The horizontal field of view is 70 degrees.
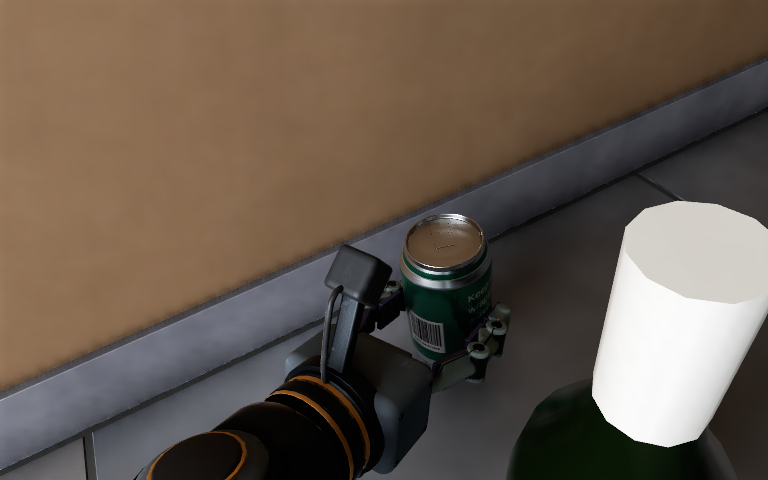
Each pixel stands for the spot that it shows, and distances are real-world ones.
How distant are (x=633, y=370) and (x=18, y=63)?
334 millimetres

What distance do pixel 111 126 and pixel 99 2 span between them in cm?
7.3

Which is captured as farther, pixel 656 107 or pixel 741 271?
pixel 656 107

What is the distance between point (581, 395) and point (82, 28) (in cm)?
31.2

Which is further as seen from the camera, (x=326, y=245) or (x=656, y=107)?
(x=656, y=107)

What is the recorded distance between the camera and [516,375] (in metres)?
0.443

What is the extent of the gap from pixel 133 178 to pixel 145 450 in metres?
0.222

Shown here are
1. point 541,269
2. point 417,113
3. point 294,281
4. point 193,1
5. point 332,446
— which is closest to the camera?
point 332,446

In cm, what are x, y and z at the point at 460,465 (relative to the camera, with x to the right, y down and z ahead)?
(5.5, 16.2, 39.5)

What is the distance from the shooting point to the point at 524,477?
180 millimetres

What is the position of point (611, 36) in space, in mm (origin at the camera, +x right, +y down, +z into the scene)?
(204, -183, 492)

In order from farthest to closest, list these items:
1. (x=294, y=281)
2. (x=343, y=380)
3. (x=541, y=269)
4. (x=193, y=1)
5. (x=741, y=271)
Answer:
(x=541, y=269) → (x=294, y=281) → (x=193, y=1) → (x=343, y=380) → (x=741, y=271)

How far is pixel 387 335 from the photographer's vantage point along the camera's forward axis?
19.26 inches

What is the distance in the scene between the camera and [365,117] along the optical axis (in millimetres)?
421

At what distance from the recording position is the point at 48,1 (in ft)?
0.950

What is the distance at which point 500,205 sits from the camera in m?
0.541

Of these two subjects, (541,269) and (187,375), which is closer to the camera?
(187,375)

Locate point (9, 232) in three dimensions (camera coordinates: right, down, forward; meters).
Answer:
(-0.237, -0.005, 0.348)

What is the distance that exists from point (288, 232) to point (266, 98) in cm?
11.7

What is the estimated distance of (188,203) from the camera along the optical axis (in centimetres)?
39.4

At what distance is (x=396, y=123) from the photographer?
438 mm

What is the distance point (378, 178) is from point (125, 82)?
205mm

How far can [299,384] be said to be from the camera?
11.26 inches
